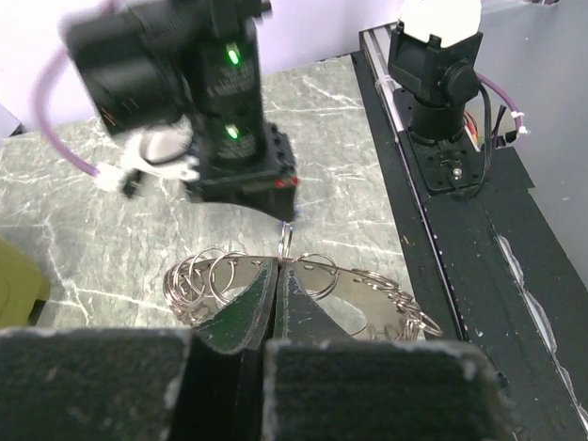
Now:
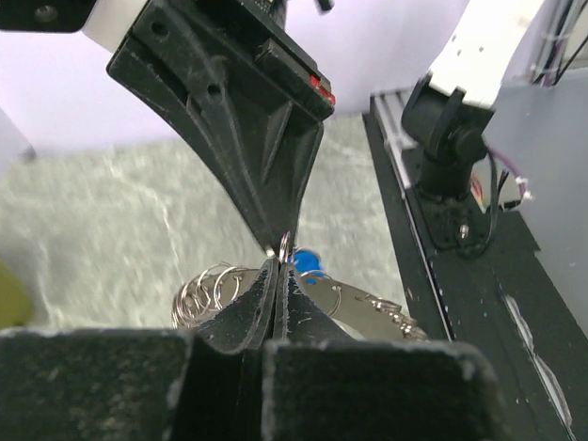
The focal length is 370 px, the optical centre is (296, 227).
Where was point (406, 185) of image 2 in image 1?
[399, 129]
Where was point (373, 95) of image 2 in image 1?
[361, 31]
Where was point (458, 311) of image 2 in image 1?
[452, 254]
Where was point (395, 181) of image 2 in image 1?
[388, 124]
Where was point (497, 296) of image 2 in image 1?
[490, 236]
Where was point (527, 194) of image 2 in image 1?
[522, 128]
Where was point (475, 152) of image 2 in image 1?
[468, 91]
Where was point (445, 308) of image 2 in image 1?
[440, 252]
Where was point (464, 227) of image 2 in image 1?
[457, 169]
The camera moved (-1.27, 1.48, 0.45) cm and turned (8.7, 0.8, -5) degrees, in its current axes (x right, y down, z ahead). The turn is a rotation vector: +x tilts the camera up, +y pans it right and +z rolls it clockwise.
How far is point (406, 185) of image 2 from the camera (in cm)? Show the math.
In image 1: (399, 129)
Lens distortion: small
With the camera's turn undone = (399, 129) rotated by (-8.7, -0.8, 5) degrees = (396, 196)
Parallax in y = 196 - 185 = 11 px
Pixels from centre = 196 - 227 = -31 px
Depth = (focal length * move down - pixels from centre * move ahead) / parallax = (370 * 1.48 - (-31) * 0.45) / 11 = (547.6 - (-13.95)) / 11 = 561.55 / 11 = 51.0 cm
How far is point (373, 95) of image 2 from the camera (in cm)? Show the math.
In image 1: (361, 31)
Lens distortion: small
With the camera's turn undone = (361, 31) rotated by (-8.7, -0.8, 5) degrees = (365, 104)
Parallax in y = 104 - 95 = 9 px, too small to triangulate
Depth by eye: about 70.4 cm
